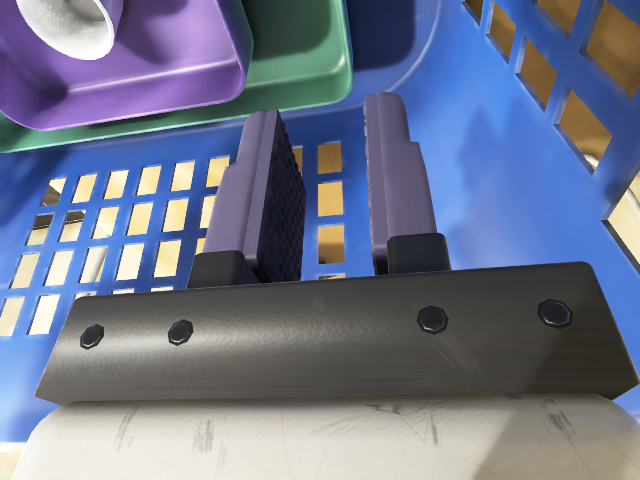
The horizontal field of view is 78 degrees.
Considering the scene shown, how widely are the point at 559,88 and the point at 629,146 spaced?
4.6 centimetres

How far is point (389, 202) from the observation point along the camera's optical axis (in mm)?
86

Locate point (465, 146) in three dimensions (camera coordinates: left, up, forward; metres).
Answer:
(-0.098, 0.063, 0.266)

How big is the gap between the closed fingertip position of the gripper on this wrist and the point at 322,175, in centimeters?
20.3

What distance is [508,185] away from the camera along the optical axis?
228 mm

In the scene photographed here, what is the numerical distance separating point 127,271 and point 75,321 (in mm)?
1786

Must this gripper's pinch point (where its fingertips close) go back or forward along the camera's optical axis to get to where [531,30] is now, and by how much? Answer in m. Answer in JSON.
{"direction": "forward", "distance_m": 0.049}

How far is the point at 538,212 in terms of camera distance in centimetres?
20.4

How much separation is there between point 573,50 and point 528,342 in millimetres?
145

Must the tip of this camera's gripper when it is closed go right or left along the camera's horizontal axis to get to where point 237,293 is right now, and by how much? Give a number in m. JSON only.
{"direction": "left", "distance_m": 0.019}

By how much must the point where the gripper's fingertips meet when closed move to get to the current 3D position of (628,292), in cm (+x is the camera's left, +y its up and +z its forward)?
(-11.3, -4.9, 2.1)

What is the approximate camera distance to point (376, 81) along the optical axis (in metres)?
0.335

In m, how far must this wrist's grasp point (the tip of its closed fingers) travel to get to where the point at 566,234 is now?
0.127

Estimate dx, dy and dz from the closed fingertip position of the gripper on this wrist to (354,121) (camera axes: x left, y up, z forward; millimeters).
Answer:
(-27, 76, 220)

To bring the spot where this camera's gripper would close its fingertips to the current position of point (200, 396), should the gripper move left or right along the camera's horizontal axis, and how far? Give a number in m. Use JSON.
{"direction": "left", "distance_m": 0.023}

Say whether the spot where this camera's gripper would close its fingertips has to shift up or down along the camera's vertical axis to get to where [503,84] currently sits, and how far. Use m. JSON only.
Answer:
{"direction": "up", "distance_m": 0.056}

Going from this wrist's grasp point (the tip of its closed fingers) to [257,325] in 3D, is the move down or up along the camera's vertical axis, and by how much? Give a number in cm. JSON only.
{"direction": "down", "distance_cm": 4.4}

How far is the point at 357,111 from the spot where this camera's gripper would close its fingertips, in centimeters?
24.2

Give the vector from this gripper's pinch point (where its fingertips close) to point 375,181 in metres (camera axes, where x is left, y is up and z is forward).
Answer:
(-0.009, -0.016, -0.037)

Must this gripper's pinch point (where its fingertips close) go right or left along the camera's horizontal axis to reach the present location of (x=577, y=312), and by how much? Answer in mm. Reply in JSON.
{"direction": "right", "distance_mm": 34}
